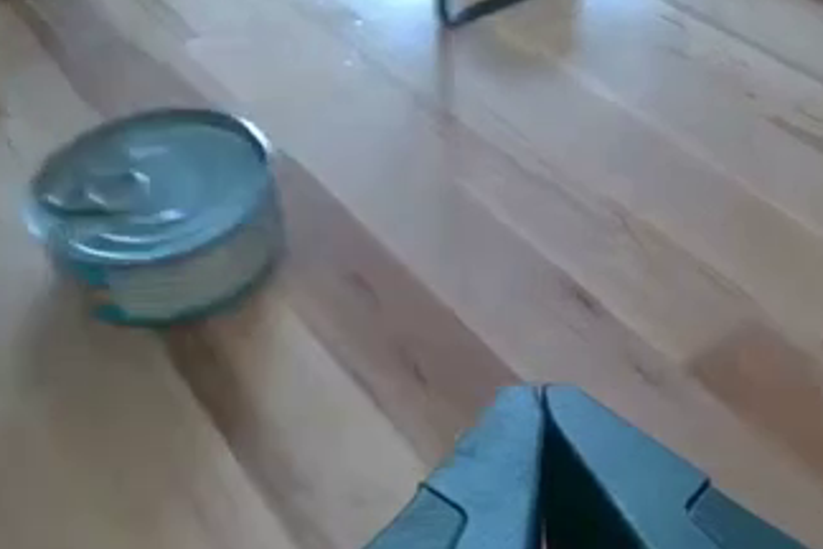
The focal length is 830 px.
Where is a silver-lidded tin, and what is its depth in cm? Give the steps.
Location: (153, 207)
Opposite edges: (40, 238), (275, 196)
Size in the image = √((275 - 40)² + (238 - 196)²) = 239 px
True size ≈ 8.0 cm
Distance from the camera = focal length × true size / size in the image = 830 × 8.0 / 239 = 27.8 cm
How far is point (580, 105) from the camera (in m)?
0.38
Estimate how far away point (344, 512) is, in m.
0.24
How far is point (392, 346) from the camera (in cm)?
28.1
